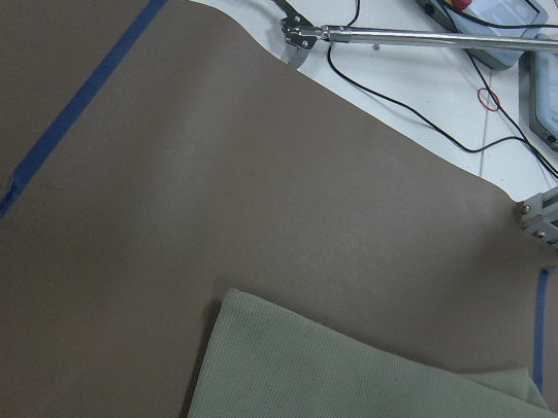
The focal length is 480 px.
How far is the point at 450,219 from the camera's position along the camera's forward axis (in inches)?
15.97

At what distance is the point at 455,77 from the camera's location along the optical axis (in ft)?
2.251

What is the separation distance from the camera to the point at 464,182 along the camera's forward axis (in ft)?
1.419

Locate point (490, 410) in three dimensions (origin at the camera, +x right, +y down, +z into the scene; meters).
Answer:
(0.154, 0.147, 0.340)

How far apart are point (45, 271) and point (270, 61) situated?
0.779ft

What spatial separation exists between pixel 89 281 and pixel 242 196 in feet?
0.373

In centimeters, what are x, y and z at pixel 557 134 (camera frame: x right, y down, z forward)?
(40.4, -10.9, 68.5)

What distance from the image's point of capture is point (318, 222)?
0.349 m

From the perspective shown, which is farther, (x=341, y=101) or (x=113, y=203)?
(x=341, y=101)

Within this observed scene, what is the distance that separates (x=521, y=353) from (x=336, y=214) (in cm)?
19.0

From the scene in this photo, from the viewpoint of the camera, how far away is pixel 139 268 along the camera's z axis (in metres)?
0.283

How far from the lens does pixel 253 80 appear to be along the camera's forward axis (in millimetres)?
380

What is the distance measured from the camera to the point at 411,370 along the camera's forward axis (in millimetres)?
328

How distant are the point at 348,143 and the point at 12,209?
0.245 meters

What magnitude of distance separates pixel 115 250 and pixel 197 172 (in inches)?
3.04

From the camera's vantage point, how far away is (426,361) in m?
0.337

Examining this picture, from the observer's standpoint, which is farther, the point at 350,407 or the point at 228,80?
the point at 228,80

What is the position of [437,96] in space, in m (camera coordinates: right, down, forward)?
(0.217, -0.154, 0.652)

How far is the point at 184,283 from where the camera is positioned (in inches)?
11.44

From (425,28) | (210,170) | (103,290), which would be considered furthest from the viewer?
(425,28)

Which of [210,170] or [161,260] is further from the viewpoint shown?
[210,170]

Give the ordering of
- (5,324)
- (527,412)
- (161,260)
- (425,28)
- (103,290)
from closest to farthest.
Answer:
(5,324) < (103,290) < (161,260) < (527,412) < (425,28)

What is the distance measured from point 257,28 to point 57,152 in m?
0.338
